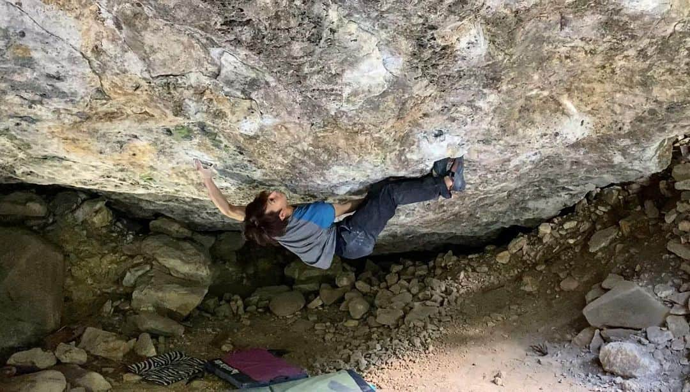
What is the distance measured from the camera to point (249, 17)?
2113 millimetres

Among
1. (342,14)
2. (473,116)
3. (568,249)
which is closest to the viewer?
(342,14)

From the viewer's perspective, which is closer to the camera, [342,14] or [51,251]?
[342,14]

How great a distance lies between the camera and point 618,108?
2988mm

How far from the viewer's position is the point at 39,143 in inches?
116

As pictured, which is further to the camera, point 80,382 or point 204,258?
point 204,258

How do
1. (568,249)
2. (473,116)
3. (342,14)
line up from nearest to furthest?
1. (342,14)
2. (473,116)
3. (568,249)

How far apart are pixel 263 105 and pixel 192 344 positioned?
2.36m

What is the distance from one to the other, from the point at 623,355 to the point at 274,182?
2.30 m

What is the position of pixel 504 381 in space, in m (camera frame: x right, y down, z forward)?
(1.00, 1.17, 3.45)

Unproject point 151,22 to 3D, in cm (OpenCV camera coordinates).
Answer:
(-77, -69, 218)

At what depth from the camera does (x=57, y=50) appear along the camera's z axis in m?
2.30

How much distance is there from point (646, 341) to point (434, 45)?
232 centimetres

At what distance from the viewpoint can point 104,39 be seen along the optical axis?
2277 mm

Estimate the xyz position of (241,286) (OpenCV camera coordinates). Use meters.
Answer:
(-0.98, 0.86, 5.19)

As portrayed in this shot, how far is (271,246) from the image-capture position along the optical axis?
536 cm

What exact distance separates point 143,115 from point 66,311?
244 cm

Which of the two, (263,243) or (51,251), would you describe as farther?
(51,251)

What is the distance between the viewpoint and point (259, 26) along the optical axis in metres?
2.16

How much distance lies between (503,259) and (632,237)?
0.97 m

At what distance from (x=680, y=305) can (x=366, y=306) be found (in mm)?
2249

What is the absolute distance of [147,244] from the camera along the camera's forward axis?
4.59 m

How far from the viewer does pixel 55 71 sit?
94.4 inches
